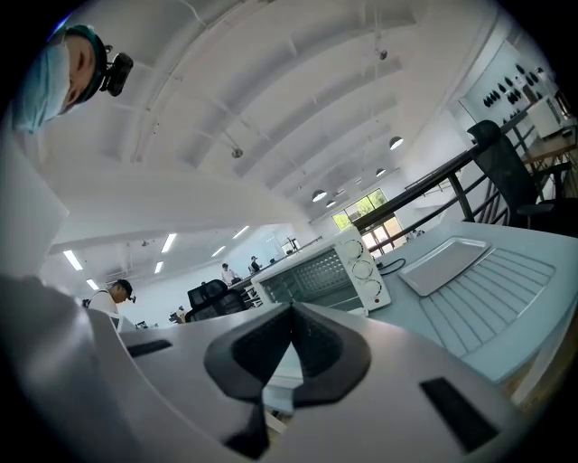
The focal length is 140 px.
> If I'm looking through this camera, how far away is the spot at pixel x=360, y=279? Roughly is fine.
0.4 m
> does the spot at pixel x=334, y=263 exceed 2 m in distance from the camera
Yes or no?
no
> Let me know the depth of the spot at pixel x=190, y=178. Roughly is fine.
2.3 m
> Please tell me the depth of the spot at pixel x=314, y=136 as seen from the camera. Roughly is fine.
3.3 m
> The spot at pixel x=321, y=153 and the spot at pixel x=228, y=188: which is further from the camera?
the spot at pixel x=321, y=153
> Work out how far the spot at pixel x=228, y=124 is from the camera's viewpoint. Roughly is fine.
2.0 m
